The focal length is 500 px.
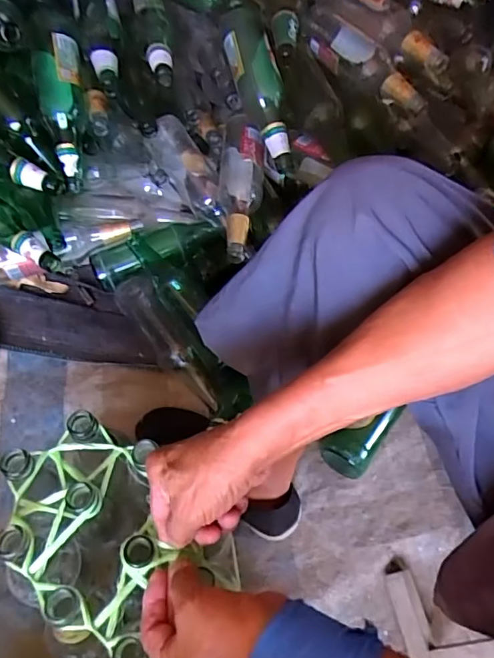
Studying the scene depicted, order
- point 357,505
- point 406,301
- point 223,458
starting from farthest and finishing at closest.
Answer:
1. point 357,505
2. point 223,458
3. point 406,301

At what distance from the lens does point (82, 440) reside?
0.469m

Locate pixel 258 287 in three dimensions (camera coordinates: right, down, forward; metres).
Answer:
(0.010, -0.039, 0.469)

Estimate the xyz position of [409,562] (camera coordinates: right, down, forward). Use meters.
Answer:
(0.214, 0.308, 0.657)

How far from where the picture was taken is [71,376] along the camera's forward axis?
2.498 ft

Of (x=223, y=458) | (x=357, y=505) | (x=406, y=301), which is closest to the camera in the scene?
(x=406, y=301)

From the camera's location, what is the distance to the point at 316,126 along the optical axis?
0.710m

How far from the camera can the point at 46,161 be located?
74.0 cm

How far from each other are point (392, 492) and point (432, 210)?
0.487 metres

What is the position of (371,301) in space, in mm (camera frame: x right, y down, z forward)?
(92, -21, 369)

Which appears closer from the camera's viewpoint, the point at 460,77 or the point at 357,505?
the point at 357,505

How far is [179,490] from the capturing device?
1.215 feet

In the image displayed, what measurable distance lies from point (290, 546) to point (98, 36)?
30.43 inches

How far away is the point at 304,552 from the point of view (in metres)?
0.659

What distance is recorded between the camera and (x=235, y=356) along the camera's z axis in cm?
54.1

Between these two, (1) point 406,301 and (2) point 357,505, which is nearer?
(1) point 406,301

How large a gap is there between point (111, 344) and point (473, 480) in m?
0.574

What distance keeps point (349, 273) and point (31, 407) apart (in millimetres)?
556

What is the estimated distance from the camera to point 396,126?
74.6cm

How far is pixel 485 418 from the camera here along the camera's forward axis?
375mm

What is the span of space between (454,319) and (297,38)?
0.597 meters

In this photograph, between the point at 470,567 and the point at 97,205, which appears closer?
the point at 470,567

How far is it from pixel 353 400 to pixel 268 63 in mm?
605
